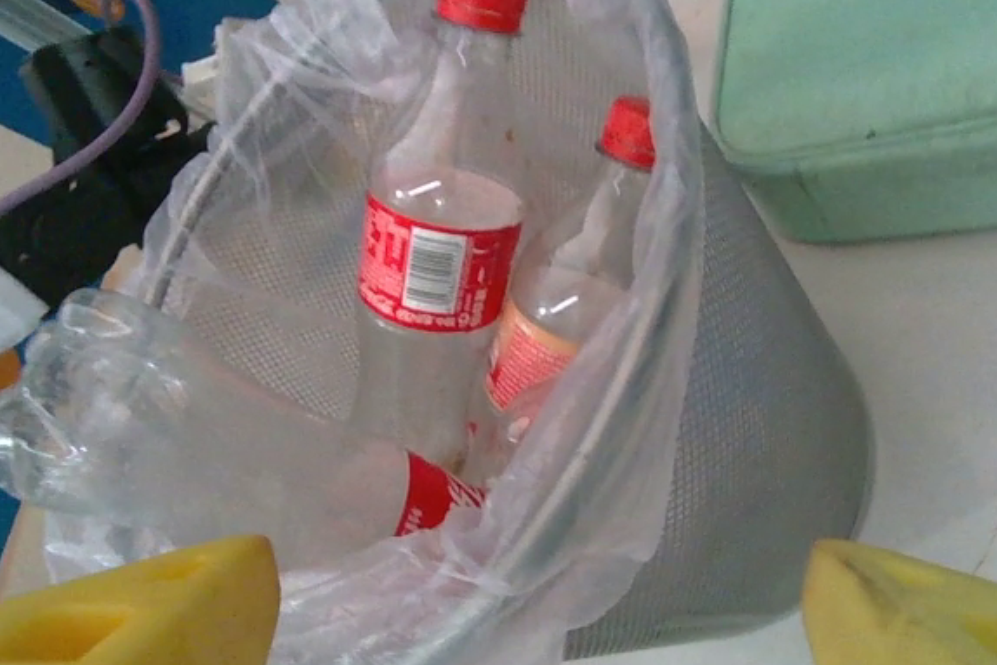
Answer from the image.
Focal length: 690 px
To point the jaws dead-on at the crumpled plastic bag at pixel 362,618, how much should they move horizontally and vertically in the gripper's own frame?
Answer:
The in-plane displacement from the gripper axis to the crumpled plastic bag at pixel 362,618 amounts to 3.7 cm to the left and 4.7 cm down.
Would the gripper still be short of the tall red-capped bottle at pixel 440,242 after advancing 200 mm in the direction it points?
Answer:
No.
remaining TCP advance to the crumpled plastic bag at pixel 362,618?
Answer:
The crumpled plastic bag at pixel 362,618: 3.0 cm.
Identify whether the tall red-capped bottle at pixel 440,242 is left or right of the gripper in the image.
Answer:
It's left for the tall red-capped bottle at pixel 440,242.
